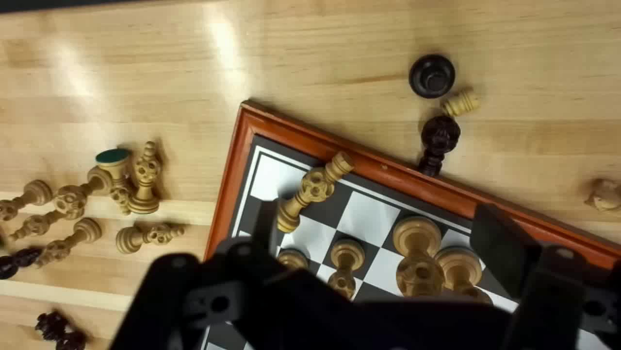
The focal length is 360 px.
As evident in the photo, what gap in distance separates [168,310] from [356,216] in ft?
0.717

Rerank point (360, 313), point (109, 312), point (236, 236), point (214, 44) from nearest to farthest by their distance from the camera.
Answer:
point (360, 313)
point (214, 44)
point (236, 236)
point (109, 312)

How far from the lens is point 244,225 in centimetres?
32.4

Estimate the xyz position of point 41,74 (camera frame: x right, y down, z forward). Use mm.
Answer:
(-251, -94, 331)

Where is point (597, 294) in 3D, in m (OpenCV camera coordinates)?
(0.088, 0.036, 0.110)

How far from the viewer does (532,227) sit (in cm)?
27.1

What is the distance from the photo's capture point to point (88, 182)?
342 millimetres

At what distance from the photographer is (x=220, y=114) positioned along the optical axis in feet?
1.005

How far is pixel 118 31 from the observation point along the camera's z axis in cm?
29.7

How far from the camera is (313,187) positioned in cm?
26.5

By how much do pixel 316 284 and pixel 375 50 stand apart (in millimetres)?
211

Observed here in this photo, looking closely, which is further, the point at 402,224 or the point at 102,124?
the point at 102,124

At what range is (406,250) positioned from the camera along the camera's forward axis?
27.3cm

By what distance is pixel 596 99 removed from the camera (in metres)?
0.241

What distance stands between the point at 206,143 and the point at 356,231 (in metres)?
0.154

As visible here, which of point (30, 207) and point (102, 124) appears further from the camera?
point (30, 207)

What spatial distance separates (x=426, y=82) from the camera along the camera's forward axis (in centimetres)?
24.6

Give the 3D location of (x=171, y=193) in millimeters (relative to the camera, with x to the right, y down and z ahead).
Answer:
(-139, 17, 352)

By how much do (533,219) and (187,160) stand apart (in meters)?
0.295

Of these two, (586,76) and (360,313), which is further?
(586,76)

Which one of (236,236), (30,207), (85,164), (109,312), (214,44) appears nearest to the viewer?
(214,44)

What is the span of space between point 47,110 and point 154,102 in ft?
0.396

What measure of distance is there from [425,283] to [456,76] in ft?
0.476
